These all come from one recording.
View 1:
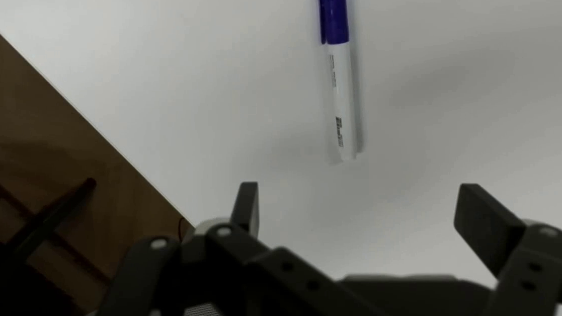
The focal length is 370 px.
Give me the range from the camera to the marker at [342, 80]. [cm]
27.0 centimetres.
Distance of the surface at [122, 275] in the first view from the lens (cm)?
9.7 centimetres.
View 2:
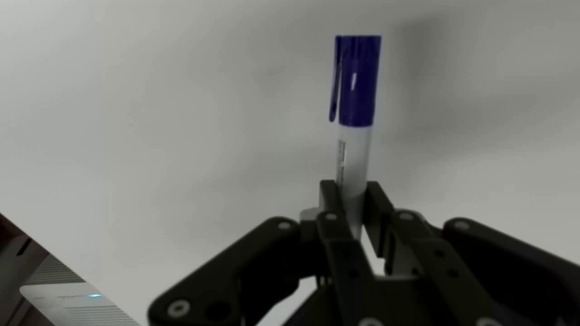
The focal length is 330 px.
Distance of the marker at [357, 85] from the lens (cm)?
13.7 centimetres.
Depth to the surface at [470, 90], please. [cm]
20.5 centimetres.
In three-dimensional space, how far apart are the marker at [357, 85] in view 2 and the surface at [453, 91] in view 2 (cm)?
10.1 centimetres.
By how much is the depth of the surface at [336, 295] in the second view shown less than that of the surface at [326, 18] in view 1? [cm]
17.2 centimetres.
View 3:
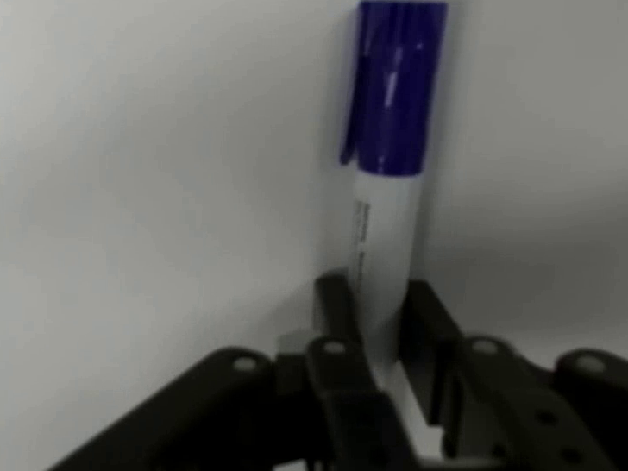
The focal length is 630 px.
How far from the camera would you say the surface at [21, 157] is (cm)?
15.6 centimetres.
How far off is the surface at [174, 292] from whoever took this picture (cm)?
17.2 centimetres.
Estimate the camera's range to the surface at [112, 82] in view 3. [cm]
15.0 centimetres.
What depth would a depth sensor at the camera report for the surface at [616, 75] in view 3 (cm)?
15.6 centimetres.
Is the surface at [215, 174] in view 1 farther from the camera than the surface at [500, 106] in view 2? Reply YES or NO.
YES.
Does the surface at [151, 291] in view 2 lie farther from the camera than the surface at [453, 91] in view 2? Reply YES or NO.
YES.
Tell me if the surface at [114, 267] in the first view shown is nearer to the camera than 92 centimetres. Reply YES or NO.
NO.
